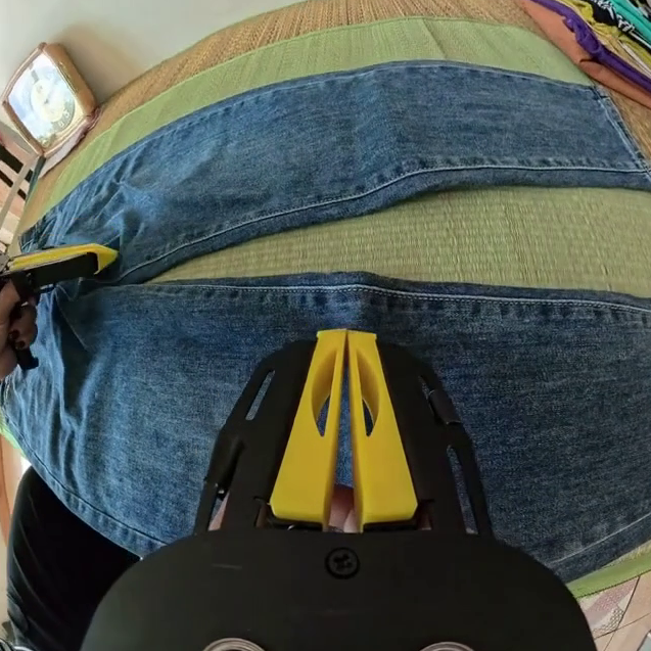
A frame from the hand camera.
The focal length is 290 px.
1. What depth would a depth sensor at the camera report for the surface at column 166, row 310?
approximately 25.5 centimetres
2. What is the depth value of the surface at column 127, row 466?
approximately 23.3 centimetres
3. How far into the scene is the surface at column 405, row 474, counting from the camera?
approximately 6.4 centimetres
